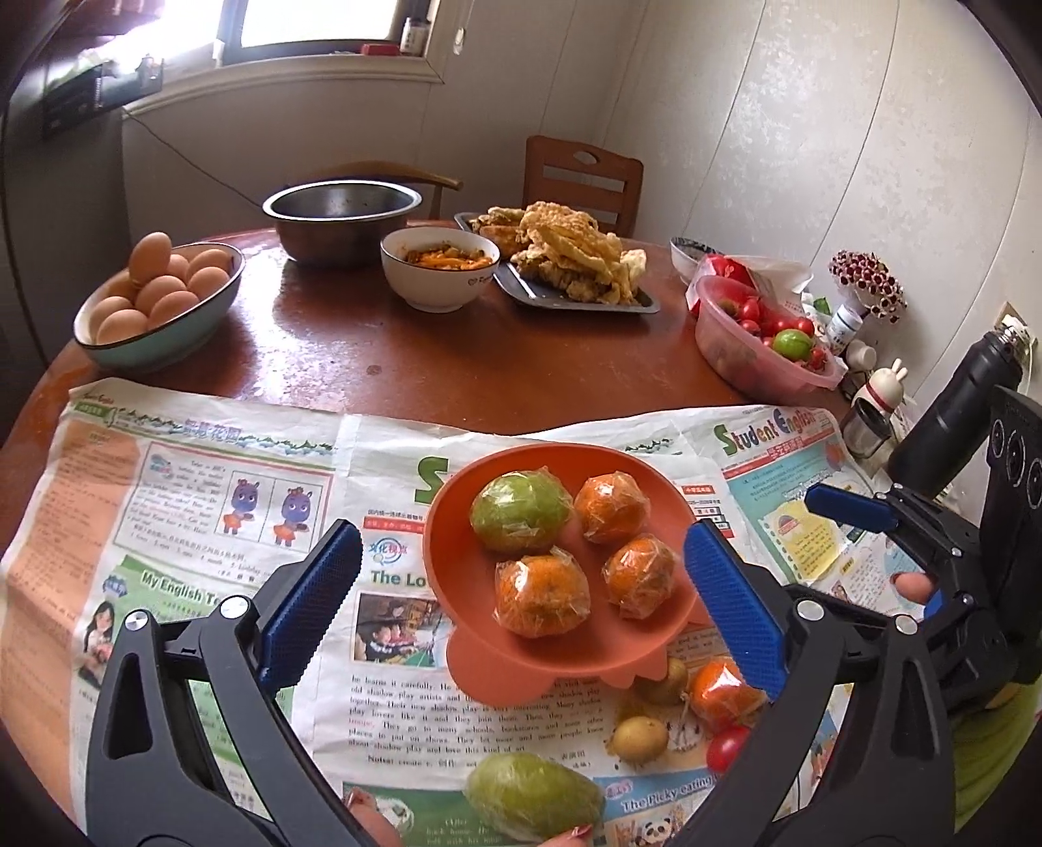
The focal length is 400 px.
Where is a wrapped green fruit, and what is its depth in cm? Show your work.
Pixel: (521, 512)
Edges: (482, 543), (561, 485)
Size in pixels = √((561 − 482)² + (543 − 485)²) = 98 px
Real size ≈ 5.0 cm
Depth = focal length × real size / size in pixels = 400 × 5.0 / 98 = 20.4 cm
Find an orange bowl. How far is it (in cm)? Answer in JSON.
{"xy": [456, 587], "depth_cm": 17.3}
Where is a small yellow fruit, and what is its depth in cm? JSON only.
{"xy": [642, 740], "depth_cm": 13.0}
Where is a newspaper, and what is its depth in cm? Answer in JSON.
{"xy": [196, 522], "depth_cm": 16.9}
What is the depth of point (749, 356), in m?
0.36
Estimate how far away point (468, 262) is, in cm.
38.3
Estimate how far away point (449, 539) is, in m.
0.19
